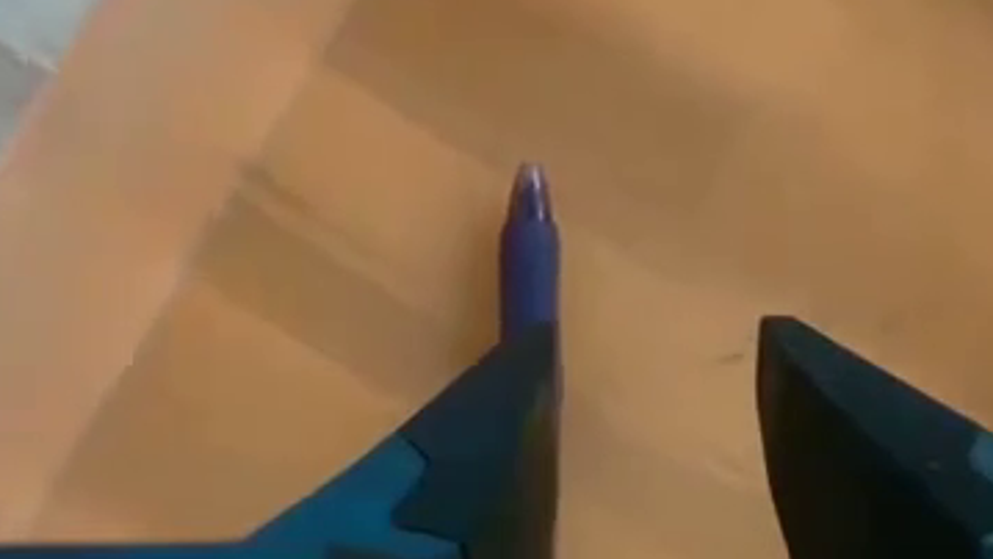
is the gripper right of the purple stick at (526, 258)
Reply YES or NO.
YES
Checking: how far is the purple stick at (526, 258) from my camera right now in meters?
0.161 m
